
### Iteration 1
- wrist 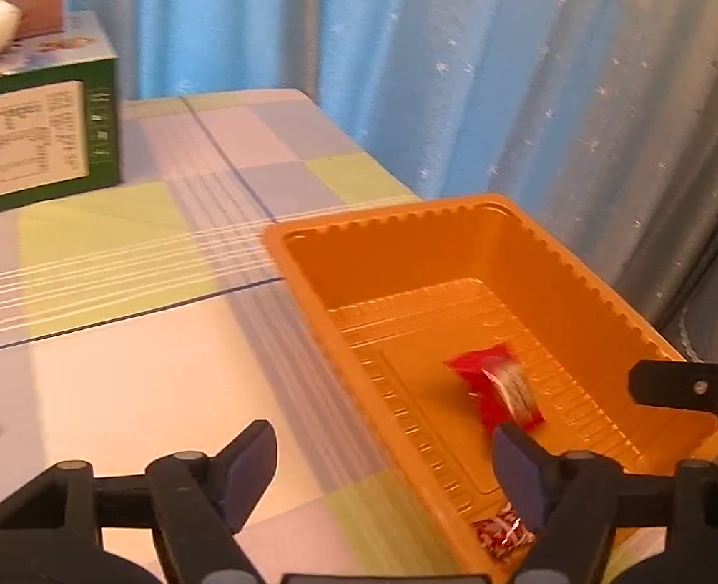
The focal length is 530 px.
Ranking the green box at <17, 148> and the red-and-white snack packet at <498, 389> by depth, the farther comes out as the green box.
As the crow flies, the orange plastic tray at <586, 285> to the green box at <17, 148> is 474 mm.

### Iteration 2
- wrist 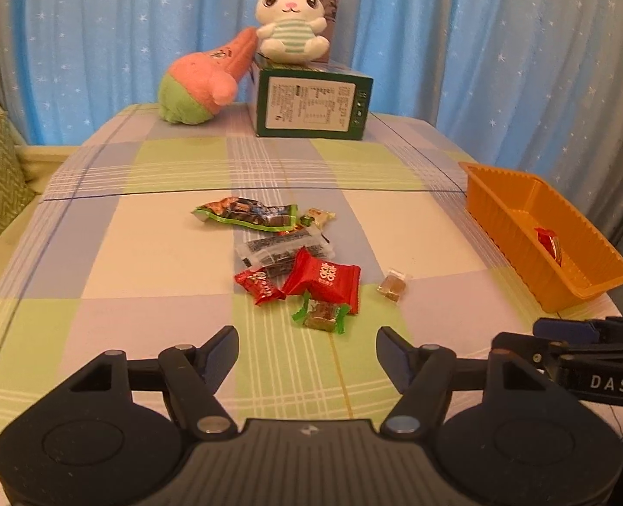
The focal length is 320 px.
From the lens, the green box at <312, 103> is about 514 mm away.

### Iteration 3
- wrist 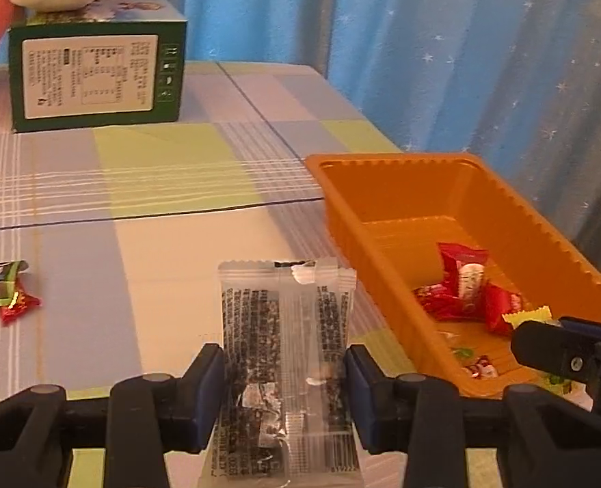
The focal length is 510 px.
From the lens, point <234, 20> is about 861 mm away.
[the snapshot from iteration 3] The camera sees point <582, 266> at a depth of 407 mm.
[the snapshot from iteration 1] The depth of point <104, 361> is 313 mm.
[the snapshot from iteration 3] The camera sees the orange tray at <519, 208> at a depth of 472 mm.
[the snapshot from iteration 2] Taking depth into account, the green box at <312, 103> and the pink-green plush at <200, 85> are 202 mm apart.
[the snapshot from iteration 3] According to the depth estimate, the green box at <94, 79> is 510 mm from the camera.
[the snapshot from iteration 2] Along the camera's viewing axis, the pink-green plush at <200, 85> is 490 mm out.
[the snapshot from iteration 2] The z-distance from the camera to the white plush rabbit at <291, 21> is 444 mm.
